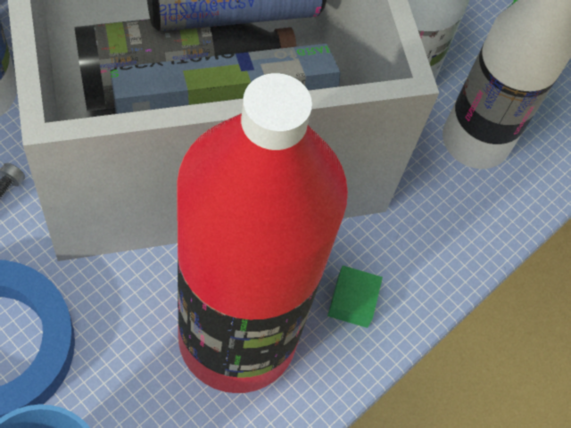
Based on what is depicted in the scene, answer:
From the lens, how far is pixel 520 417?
150.6 cm

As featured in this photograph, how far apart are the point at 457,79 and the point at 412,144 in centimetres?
18.7

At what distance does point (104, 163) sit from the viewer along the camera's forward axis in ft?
1.872

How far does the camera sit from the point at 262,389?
656 mm

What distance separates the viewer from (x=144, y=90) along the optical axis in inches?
25.25

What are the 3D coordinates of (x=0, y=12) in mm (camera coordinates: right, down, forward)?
(-245, -173, 780)

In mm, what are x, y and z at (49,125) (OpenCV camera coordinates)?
(-141, -53, 541)

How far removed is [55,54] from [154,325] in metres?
0.255

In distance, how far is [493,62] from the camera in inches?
25.69

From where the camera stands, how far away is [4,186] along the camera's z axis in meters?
0.692

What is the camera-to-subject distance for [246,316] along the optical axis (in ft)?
1.674

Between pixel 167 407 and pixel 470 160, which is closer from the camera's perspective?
pixel 167 407

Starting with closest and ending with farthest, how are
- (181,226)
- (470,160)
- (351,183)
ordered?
(181,226), (351,183), (470,160)

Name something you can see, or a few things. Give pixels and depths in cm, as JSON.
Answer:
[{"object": "block", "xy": [355, 296], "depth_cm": 67.4}]

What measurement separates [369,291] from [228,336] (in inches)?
6.47

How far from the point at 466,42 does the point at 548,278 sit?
0.907 meters

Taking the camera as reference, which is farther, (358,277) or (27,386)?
(358,277)

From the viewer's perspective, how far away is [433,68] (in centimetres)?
73.0
